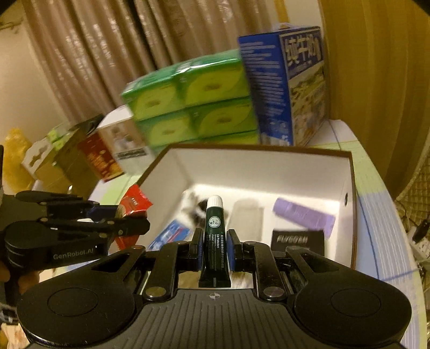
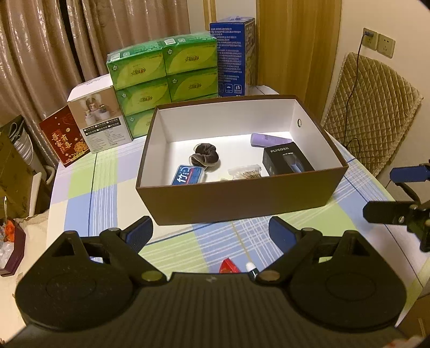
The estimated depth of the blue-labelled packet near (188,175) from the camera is 39.4cm.
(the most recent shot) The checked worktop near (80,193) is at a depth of 41.4cm.
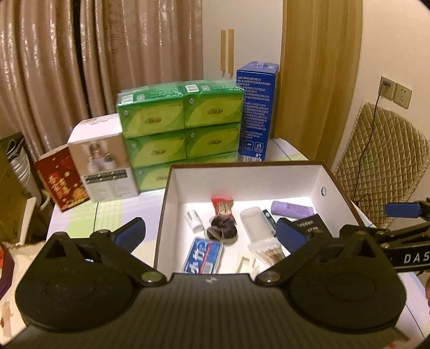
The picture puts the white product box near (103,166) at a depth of 40.1cm.
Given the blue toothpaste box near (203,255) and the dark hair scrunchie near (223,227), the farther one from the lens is the dark hair scrunchie.
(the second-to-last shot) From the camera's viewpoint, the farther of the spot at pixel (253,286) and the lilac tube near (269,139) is the lilac tube near (269,139).
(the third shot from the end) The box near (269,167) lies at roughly 32.9cm from the camera.
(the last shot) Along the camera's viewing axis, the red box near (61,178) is 36.8cm out.
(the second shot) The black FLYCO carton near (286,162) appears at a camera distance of 38.2cm.
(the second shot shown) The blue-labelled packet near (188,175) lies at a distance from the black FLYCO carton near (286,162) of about 19.7cm.
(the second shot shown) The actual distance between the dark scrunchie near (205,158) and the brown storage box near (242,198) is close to 14.6cm.
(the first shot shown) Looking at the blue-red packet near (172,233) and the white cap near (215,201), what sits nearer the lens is the white cap.
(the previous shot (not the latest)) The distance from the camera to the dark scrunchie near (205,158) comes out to 41.7cm.
